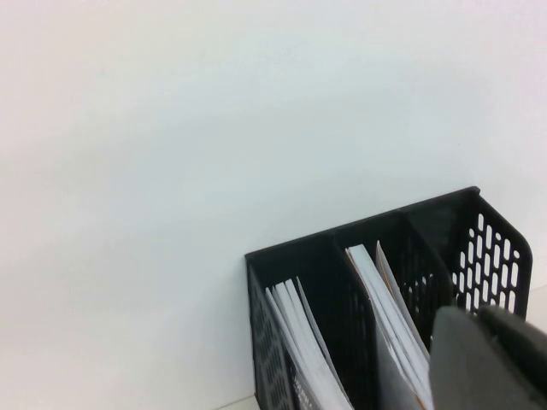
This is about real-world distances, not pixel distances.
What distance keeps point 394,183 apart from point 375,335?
0.456ft

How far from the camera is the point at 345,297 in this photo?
46.0 cm

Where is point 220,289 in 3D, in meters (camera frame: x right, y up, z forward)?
(-0.046, -0.073, 0.479)

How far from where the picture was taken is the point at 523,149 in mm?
511

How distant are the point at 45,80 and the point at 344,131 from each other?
0.715 feet

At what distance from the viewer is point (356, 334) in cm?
45.8

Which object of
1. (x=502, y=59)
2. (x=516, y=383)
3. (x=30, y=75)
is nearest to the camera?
(x=516, y=383)

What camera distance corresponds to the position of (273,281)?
1.558 feet

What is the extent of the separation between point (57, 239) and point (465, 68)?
34.0 cm

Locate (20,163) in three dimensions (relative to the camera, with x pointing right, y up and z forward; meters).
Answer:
(-0.158, 0.031, 0.329)

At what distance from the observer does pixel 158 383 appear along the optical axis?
540mm

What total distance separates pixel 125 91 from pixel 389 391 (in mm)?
306

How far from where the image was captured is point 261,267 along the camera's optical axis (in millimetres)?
462

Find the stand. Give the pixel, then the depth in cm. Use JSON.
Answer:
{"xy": [491, 257], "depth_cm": 51.3}

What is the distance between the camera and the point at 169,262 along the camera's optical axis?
432mm

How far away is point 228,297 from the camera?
49.0 cm

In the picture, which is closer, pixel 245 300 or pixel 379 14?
pixel 379 14

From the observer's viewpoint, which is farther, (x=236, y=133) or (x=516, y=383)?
(x=236, y=133)
